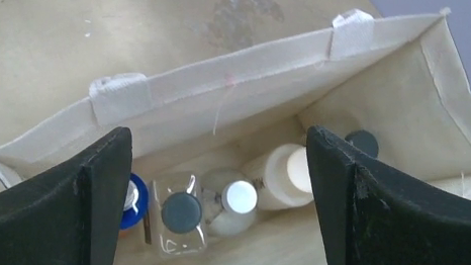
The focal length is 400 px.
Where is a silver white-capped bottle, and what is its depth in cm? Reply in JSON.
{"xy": [236, 201], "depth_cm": 37.4}
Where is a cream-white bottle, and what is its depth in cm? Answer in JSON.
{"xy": [281, 176], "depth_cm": 42.3}
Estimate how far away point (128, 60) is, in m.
0.568
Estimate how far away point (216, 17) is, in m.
0.629
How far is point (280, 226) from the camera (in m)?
0.477
